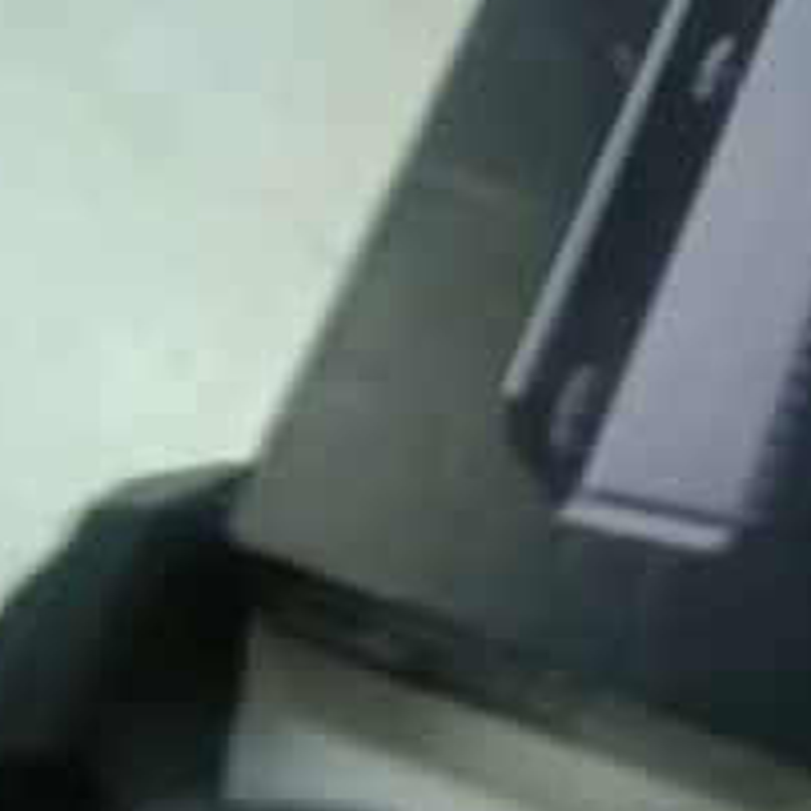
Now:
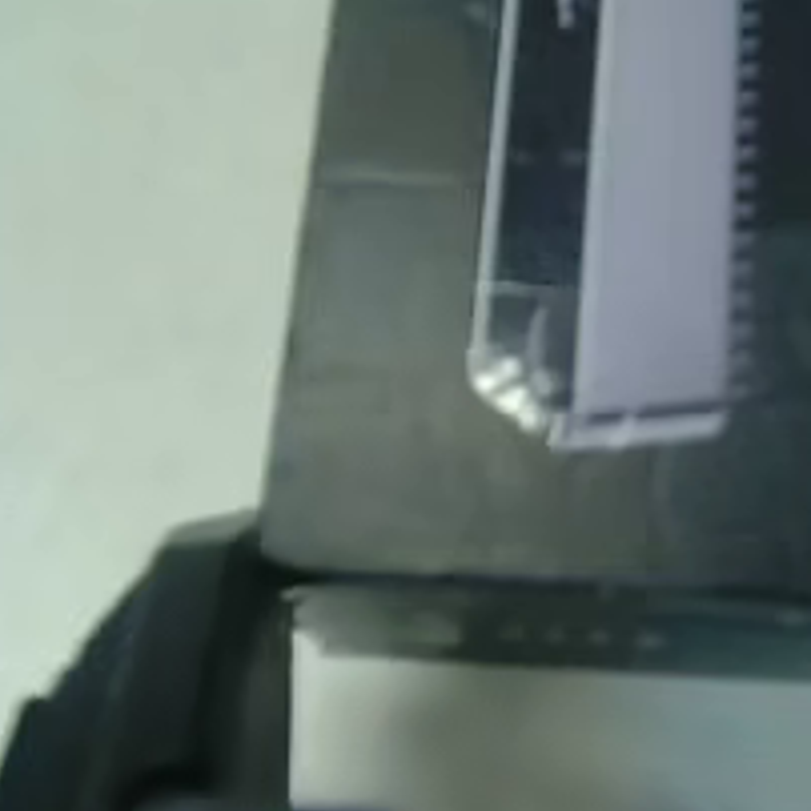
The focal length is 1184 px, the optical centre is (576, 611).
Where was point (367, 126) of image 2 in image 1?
moved
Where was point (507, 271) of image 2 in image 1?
moved
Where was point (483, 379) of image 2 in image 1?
moved
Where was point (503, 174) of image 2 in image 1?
moved
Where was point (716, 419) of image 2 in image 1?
moved
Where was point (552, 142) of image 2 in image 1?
moved
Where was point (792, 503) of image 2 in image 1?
moved
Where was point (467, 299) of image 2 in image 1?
moved
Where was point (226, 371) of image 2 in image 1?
out of view
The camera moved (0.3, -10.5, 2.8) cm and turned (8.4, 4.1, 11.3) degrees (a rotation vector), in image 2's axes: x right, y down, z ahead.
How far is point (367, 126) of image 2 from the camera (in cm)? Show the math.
In image 1: it moved, so can't triangulate
Depth by eye: about 10.3 cm
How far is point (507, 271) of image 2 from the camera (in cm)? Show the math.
In image 1: it moved, so can't triangulate
Depth by eye: about 9.8 cm
